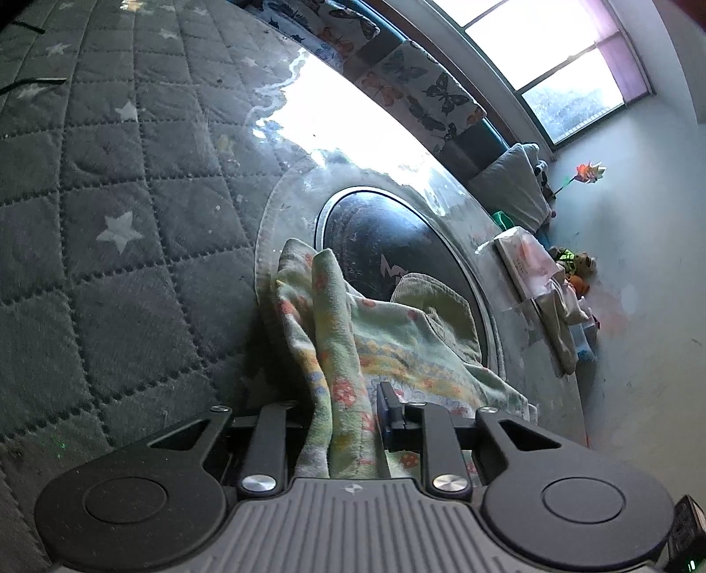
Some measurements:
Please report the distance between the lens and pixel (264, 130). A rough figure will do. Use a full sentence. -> The camera sees pixel (264, 130) at a depth of 24 centimeters.
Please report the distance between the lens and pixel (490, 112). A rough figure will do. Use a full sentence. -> The camera sees pixel (490, 112) at a depth of 187 centimeters.
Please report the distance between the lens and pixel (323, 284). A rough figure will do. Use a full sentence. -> The camera sees pixel (323, 284) at a depth of 16 centimeters.
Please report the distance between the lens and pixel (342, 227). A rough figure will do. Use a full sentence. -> The camera sees pixel (342, 227) at a depth of 25 centimeters.
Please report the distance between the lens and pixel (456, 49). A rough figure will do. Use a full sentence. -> The camera sees pixel (456, 49) at a depth of 170 centimeters.
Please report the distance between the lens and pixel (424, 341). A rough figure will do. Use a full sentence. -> The camera sees pixel (424, 341) at a depth of 23 centimeters.
